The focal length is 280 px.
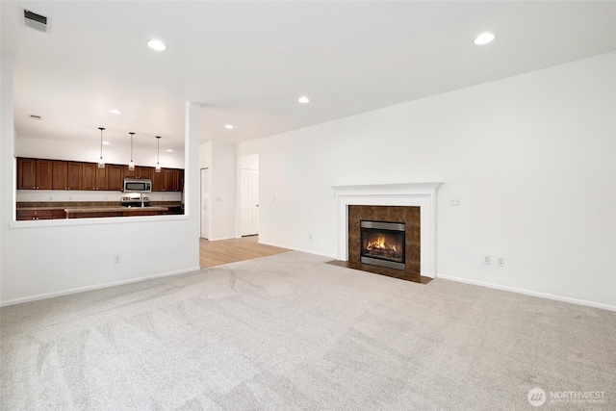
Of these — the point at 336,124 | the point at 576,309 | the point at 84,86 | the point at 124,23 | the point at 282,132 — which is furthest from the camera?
the point at 282,132

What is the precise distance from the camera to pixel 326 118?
542cm

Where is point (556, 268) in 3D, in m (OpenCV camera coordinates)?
(2.89, 0.73, 3.26)

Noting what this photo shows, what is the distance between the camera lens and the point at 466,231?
12.9 feet

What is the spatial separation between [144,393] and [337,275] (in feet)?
9.72

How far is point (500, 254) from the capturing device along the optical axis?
11.9 ft

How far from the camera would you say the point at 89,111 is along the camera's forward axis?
16.2ft

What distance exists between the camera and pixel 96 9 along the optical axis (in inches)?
89.1

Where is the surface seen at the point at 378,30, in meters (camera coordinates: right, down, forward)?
(0.65, -1.60, 2.57)

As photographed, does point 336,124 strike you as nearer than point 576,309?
No

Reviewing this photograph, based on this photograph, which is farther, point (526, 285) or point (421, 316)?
point (526, 285)

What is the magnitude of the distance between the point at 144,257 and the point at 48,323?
1504mm

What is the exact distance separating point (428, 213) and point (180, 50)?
3.82m

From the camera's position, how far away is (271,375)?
1894mm

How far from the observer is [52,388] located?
69.1 inches

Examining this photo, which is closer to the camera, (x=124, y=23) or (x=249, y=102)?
(x=124, y=23)

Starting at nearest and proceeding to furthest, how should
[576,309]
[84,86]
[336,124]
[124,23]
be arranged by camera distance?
[124,23], [576,309], [84,86], [336,124]

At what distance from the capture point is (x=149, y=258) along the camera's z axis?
4.15 metres

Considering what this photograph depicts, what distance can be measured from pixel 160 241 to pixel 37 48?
2603 millimetres

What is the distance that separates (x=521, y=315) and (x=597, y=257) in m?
1.12

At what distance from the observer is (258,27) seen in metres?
2.53

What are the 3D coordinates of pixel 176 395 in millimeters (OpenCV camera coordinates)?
(-794, 1146, 1696)

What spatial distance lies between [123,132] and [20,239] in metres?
4.10
